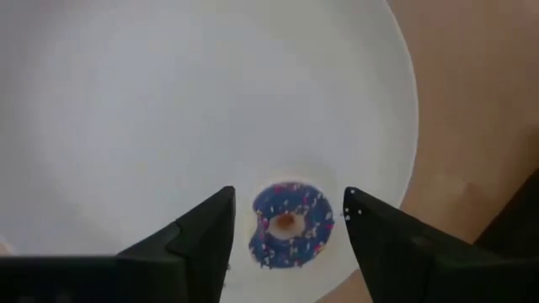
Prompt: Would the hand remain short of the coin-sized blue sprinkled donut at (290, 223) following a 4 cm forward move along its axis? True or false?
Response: false

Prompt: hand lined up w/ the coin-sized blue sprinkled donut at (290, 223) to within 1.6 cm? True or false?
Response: false

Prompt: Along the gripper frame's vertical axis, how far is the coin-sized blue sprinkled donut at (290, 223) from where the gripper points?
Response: 3.0 cm down

